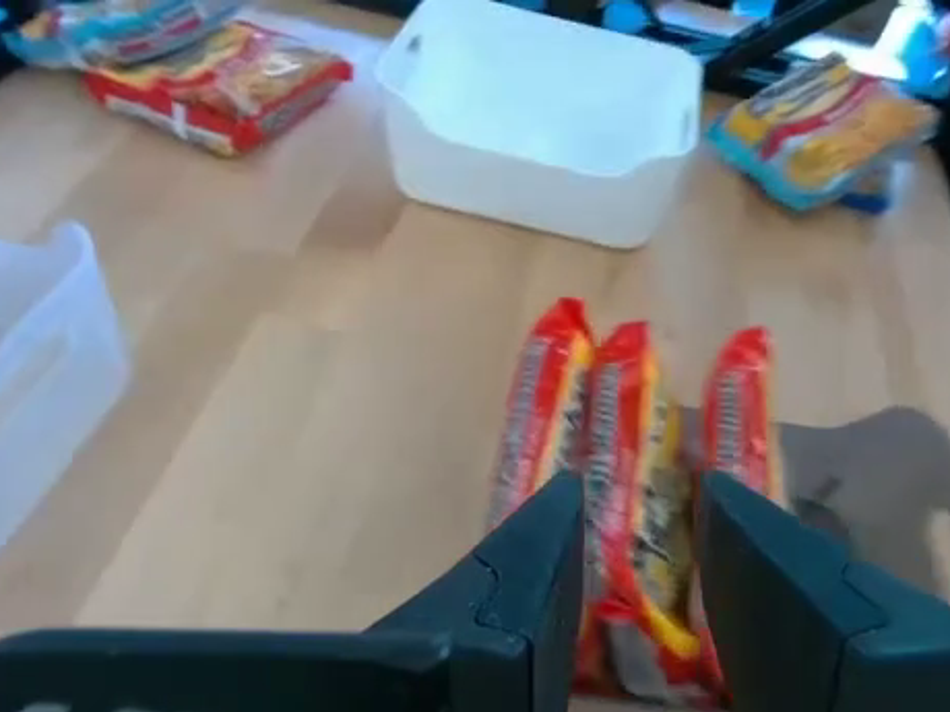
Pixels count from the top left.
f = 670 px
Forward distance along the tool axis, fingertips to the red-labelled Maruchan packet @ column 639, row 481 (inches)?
About 4.1 inches
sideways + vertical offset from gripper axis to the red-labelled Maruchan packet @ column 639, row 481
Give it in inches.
0.5 inches to the right and 2.1 inches down
